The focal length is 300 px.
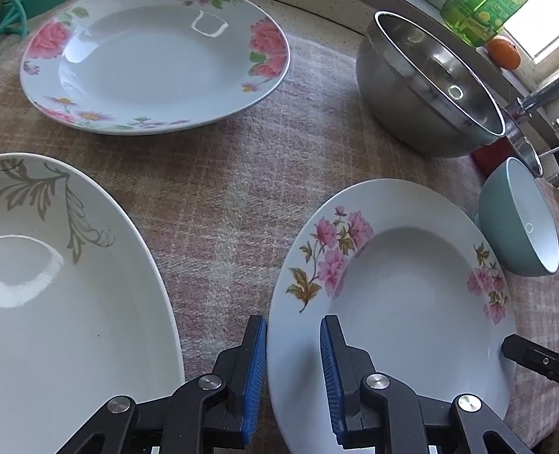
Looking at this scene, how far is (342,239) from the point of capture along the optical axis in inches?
5.93

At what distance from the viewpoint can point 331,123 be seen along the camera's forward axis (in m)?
0.215

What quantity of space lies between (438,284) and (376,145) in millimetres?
117

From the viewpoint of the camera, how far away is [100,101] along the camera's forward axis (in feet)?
0.498

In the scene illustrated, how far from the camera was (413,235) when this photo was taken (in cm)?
17.7

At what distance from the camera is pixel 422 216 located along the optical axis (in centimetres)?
18.0

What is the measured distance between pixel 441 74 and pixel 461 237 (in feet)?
0.542

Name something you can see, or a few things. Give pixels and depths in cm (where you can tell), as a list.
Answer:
- oval leaf-pattern plate [28,312]
- rose-rimmed plate [151,56]: 18.3 cm
- steel bowl [427,85]: 16.1 cm
- teal bowl [520,224]: 17.1 cm
- pink-flower plate [398,312]: 16.4 cm
- pink checked cloth [220,184]: 16.4 cm

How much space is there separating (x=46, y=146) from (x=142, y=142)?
0.204 feet

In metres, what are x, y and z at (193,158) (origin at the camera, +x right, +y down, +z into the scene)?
(-0.049, -0.039, 0.164)

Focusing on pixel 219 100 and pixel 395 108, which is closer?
pixel 219 100

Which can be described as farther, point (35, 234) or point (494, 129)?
point (494, 129)

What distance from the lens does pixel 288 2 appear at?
1.112 ft

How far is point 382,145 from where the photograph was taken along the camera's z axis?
0.747 ft

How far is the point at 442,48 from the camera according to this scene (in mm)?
232

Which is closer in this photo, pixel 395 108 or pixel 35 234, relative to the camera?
pixel 35 234

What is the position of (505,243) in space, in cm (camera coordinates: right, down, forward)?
(17.7, 1.1, 18.9)

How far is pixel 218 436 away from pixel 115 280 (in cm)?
8.3
